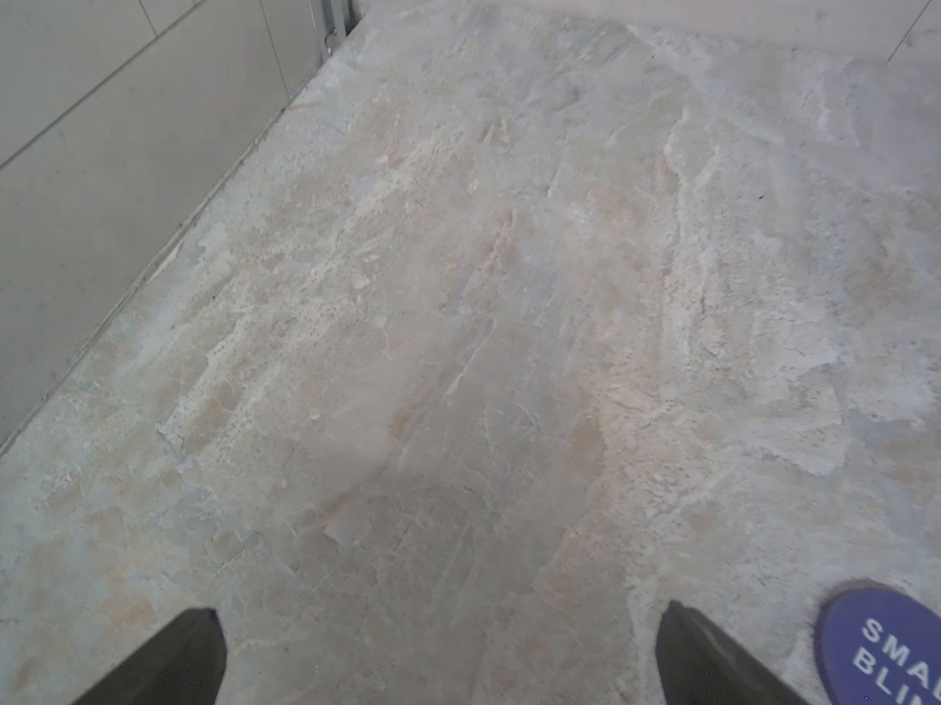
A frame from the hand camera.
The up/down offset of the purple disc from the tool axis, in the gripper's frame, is 5.8 cm down.
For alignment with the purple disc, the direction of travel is right.
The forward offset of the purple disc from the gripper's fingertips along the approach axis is 2.4 cm.
